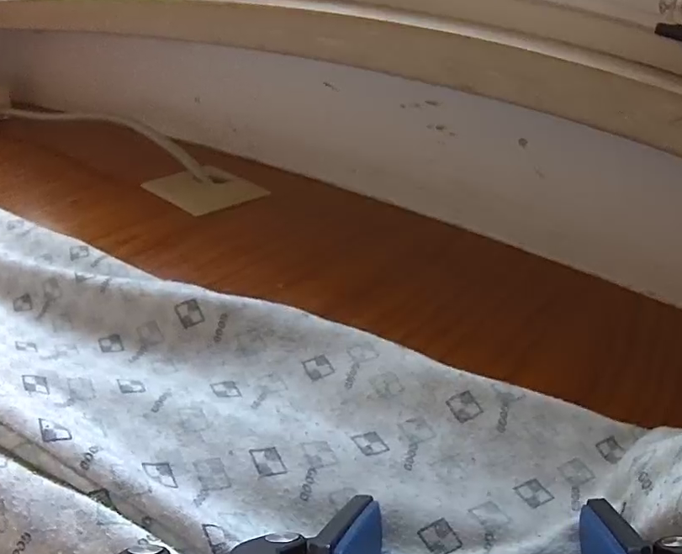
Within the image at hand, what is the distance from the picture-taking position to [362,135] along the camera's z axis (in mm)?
370

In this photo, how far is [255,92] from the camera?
40.0cm

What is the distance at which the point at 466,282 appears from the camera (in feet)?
0.953

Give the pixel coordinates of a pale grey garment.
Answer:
(215, 391)

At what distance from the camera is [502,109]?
0.318m

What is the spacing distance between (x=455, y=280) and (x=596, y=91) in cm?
11.1

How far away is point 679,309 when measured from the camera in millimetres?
285

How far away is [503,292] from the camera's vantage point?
0.933ft

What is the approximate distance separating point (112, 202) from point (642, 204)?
28.8 cm

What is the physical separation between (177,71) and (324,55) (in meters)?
0.152

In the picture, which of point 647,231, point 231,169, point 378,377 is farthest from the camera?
point 231,169

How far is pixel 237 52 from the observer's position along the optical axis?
39.6 centimetres

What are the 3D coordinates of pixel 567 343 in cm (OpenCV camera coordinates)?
(9.4, 2.7, 24.7)

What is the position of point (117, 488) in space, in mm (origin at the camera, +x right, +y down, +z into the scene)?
(-52, 45, 128)

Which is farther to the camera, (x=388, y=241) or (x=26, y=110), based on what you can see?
(x=26, y=110)

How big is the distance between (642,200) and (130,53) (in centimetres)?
38.0

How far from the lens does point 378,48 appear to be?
31.0 centimetres

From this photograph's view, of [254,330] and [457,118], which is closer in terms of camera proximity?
[254,330]
